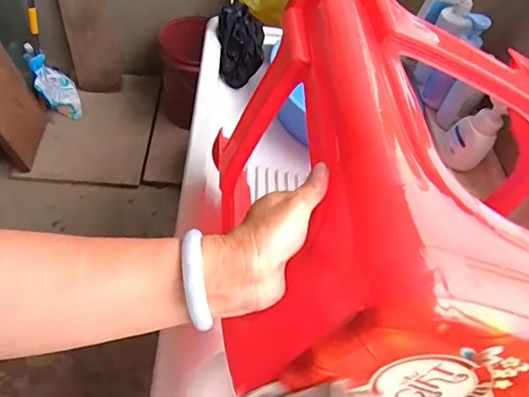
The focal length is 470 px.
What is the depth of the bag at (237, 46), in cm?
110.5
